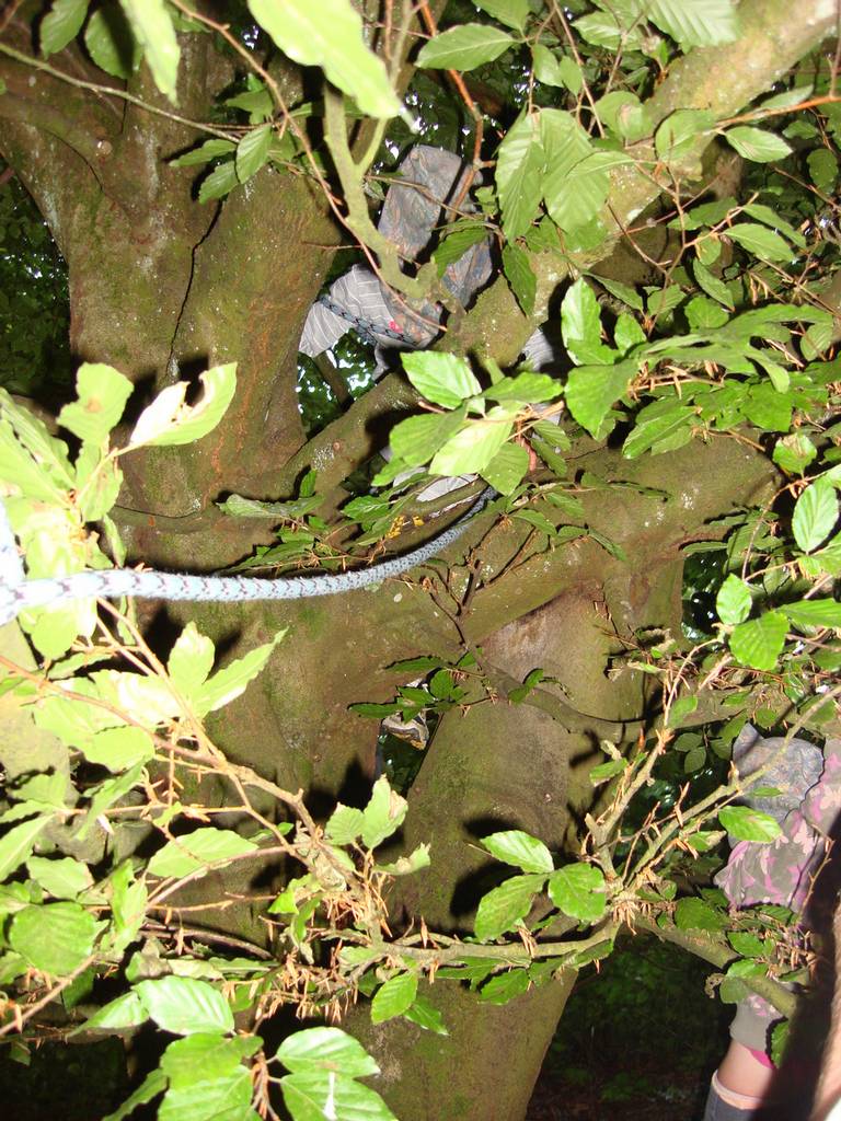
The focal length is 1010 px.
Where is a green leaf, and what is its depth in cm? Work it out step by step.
Pixel: (520, 174)
Endpoints: (511, 239), (526, 113)
Size in pixels = √((526 - 511)² + (239 - 113)²) = 127 px
Physical size ≈ 8.5 cm
Distance from the camera = focal length × physical size / size in pixels = 1010 × 8.5 / 127 = 67.6 cm
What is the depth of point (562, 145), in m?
0.672
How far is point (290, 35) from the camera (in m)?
0.432
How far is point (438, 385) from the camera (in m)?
0.581
